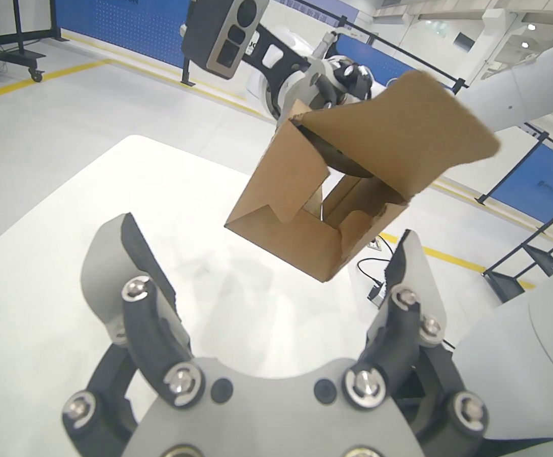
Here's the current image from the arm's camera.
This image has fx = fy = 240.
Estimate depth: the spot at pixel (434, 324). I'd say 7.8cm.
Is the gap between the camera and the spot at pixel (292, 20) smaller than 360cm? yes
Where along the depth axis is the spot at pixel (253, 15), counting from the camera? I'd estimate 16.1cm.
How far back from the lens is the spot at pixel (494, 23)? The camera is 358.6cm from the spot at pixel (494, 23).
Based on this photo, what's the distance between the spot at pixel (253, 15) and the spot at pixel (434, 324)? About 21.1cm.
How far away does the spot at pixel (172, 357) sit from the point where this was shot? About 6.5cm.
